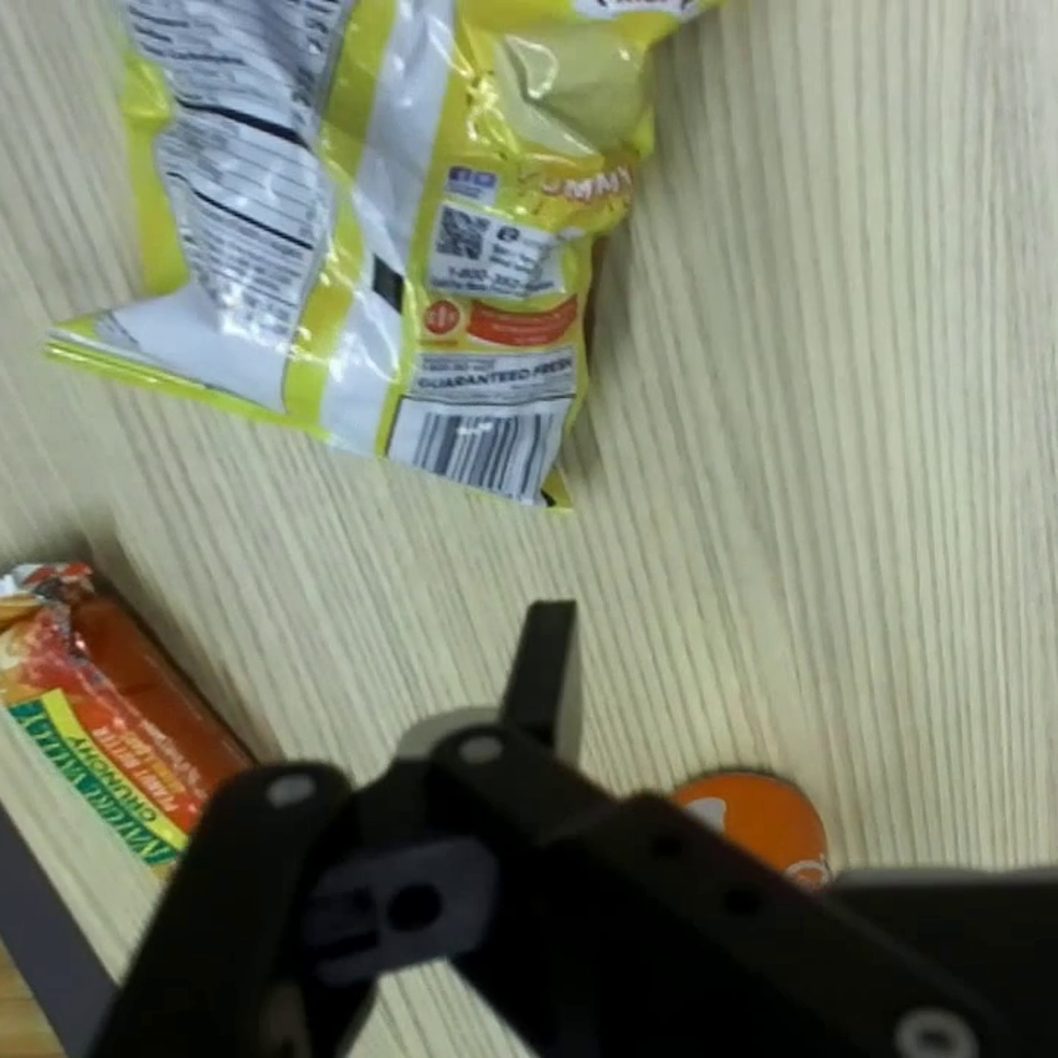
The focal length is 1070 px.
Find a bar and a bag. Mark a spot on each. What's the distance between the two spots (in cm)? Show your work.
Bar: at (113, 713), depth: about 30.4 cm
Bag: at (388, 222), depth: about 21.4 cm
Gap in the image plane: about 15.3 cm
Depth gap = 30.4 - 21.4 = 9.0 cm
Total distance = sqrt(gap in the image plane^2 + depth gap^2) = sqrt(15.3^2 + 9.0^2) = 17.8 cm
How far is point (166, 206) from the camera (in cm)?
24.2
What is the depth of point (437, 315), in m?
0.225
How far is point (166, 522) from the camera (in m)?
0.306
